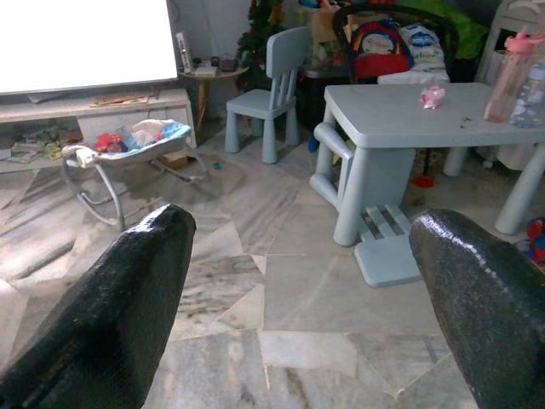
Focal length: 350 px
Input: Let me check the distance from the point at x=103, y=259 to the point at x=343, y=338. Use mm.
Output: ~1029 millimeters
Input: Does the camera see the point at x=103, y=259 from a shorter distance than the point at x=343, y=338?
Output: yes
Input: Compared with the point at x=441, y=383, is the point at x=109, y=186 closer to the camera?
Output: no
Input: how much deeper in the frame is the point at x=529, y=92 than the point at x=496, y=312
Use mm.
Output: ~997 millimeters
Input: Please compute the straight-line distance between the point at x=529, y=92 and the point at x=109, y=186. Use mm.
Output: ~1405 millimeters
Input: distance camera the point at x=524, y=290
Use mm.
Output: ~62 millimeters
